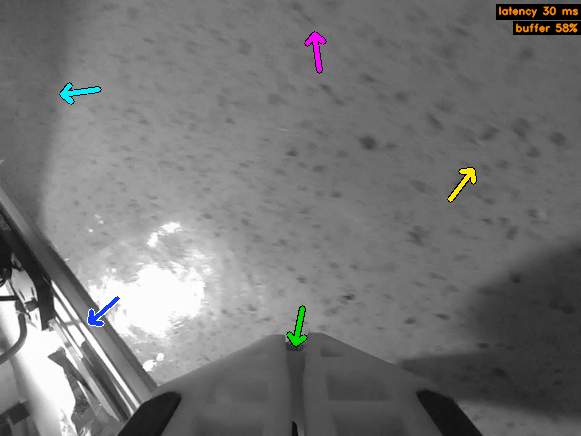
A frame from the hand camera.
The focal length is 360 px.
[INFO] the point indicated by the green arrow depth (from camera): 8 centimeters
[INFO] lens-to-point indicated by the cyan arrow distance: 18 centimeters
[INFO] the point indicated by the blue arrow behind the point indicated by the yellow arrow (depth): 20 centimeters
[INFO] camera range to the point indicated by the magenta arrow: 8 centimeters
